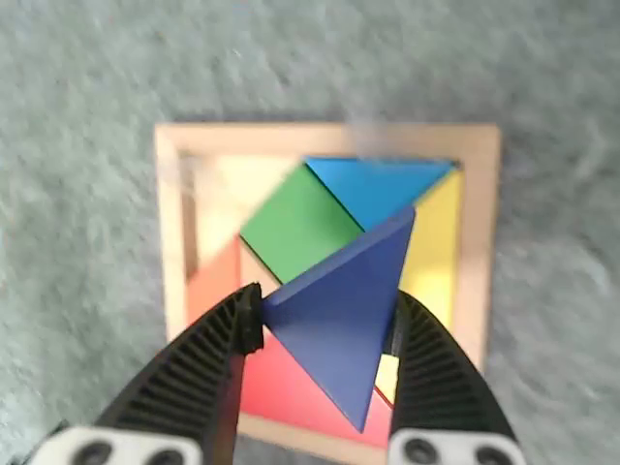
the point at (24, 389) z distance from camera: 31 cm
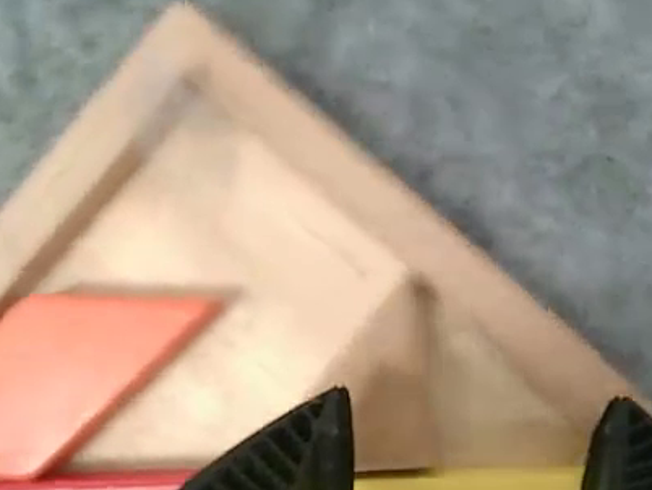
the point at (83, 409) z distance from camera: 15 cm
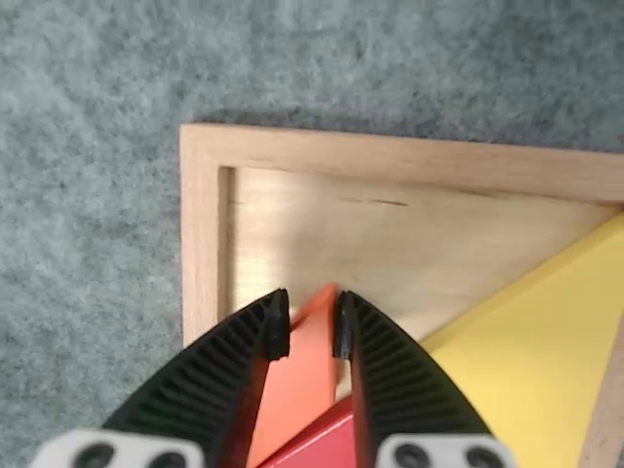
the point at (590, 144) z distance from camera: 11 cm
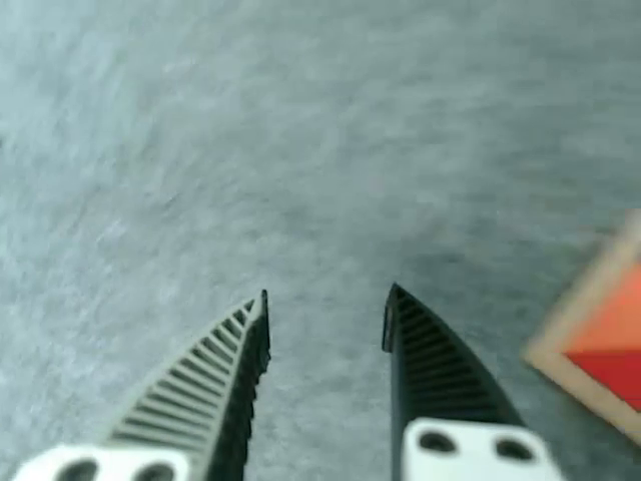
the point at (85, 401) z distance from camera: 20 cm
